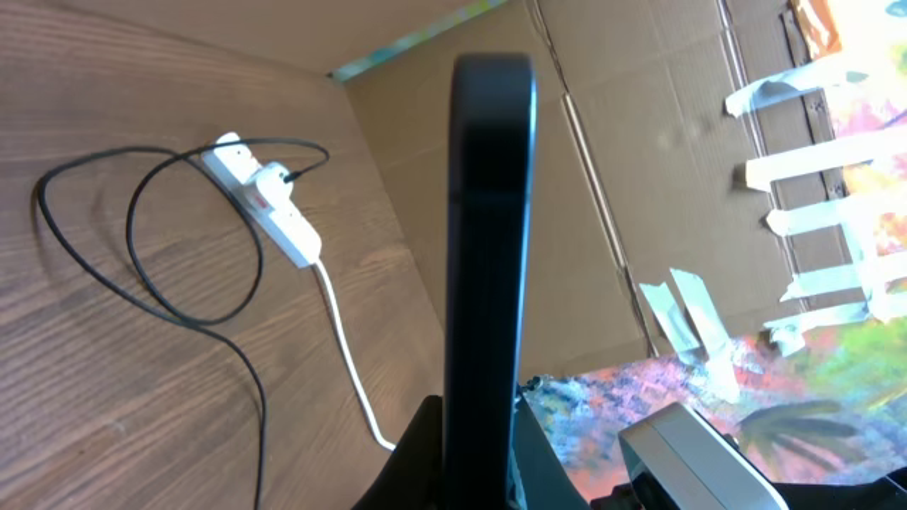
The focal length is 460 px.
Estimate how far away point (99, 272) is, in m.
0.404
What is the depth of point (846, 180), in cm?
85.6
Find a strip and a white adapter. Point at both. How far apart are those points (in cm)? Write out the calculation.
Strip: pixel (826, 72), depth ≈ 82.4 cm
White adapter: pixel (252, 182), depth ≈ 57.5 cm
Gap in the image plane ≈ 95.5 cm
Depth gap = 82.4 - 57.5 = 24.9 cm
Total distance = √(gap in the image plane² + depth gap²) = √(95.5² + 24.9²) = 98.7 cm
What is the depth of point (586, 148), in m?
0.945
